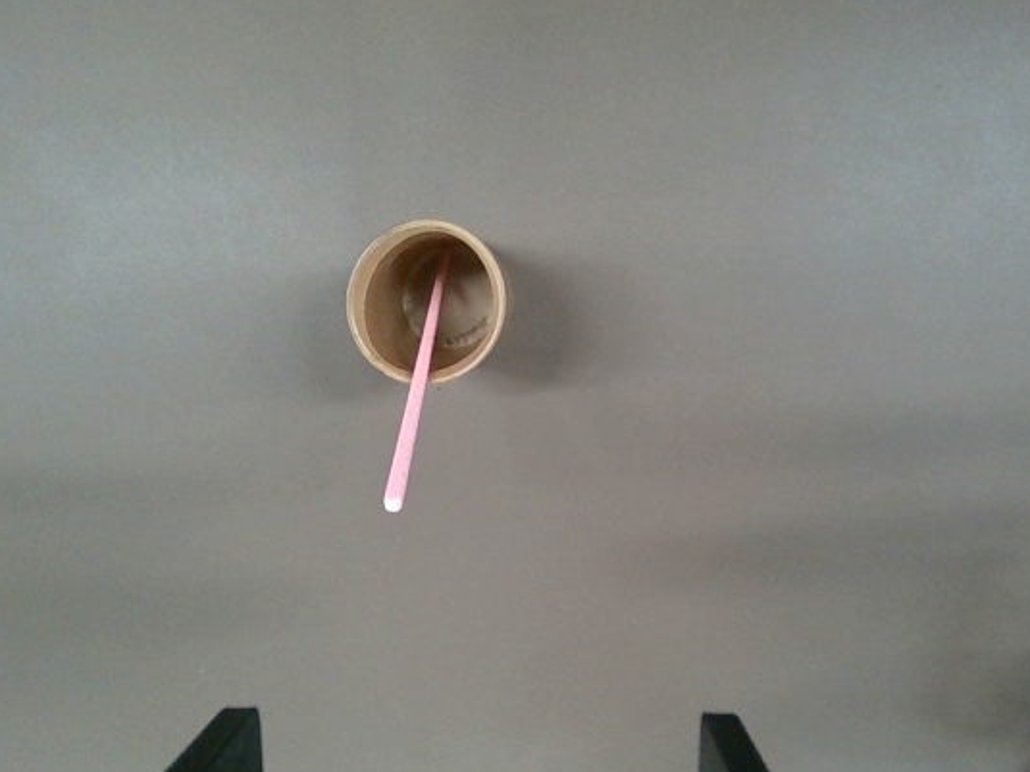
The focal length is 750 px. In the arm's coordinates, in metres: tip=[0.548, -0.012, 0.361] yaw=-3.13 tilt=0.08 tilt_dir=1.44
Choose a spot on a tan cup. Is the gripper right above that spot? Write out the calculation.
Tan cup: at (380, 305)
Where the gripper would land: (521, 440)
Error right in the image: about -0.077 m
Error up in the image: about 0.093 m
Image right, in the arm's axes = (cos(yaw), sin(yaw)) = (cos(-3.13), sin(-3.13)) = (-1.000, -0.012)
Image up, in the arm's axes = (-sin(yaw), cos(yaw)) = (0.012, -1.000)
Move = error right * image right + error up * image up = -0.077 * (-1.000, -0.012) + 0.093 * (0.012, -1.000) = (0.078, -0.092) m
New position = tip + move = (0.548, -0.012) + (0.078, -0.092) = (0.626, -0.104) m
Length of the move = sqrt(0.078^2 + (-0.092)^2) = 0.121 m
Lined up (within 0.02 m)? 0.121 >= 0.02, so no
